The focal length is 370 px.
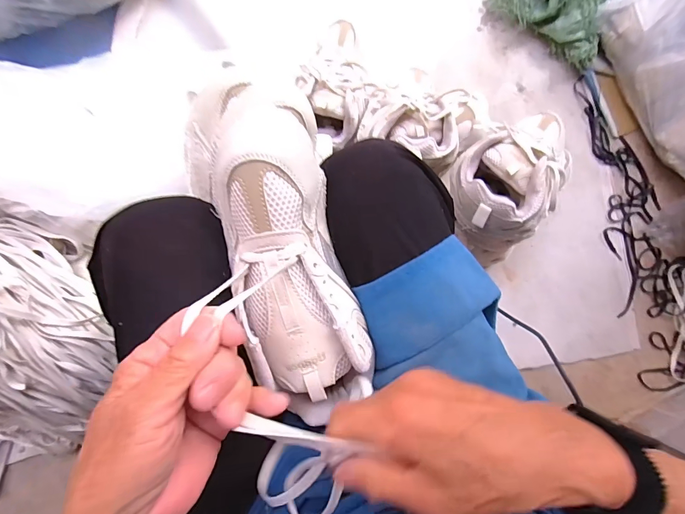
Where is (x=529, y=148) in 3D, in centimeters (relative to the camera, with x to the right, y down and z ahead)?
(23.7, -13.7, 46.9)

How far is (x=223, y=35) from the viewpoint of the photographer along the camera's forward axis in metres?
0.70

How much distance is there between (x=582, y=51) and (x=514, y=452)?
0.88 meters

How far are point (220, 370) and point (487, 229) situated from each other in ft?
1.35

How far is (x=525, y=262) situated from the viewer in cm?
75.5

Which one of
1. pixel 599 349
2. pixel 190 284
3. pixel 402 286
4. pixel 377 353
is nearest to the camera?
pixel 190 284

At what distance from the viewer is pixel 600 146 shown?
2.643 feet

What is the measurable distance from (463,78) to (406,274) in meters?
0.66

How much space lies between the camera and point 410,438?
0.18 meters

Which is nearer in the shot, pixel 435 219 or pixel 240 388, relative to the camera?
pixel 240 388

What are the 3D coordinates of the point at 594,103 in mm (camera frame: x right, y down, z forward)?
(551, -335, 809)

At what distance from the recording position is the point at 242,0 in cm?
73.1

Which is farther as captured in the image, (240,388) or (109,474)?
(240,388)

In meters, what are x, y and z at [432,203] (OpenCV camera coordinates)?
(0.077, -0.046, 0.317)

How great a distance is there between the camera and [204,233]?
27.7 cm

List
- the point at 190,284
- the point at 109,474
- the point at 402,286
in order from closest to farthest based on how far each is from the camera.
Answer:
the point at 109,474 < the point at 190,284 < the point at 402,286

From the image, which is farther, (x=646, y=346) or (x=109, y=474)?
(x=646, y=346)

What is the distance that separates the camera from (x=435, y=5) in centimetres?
81.2

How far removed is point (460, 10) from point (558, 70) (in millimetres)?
252

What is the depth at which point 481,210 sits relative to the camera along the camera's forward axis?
46.0 cm

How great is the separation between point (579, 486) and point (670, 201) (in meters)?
0.89

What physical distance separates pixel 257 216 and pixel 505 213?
12.89 inches

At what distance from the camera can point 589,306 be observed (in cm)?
75.8
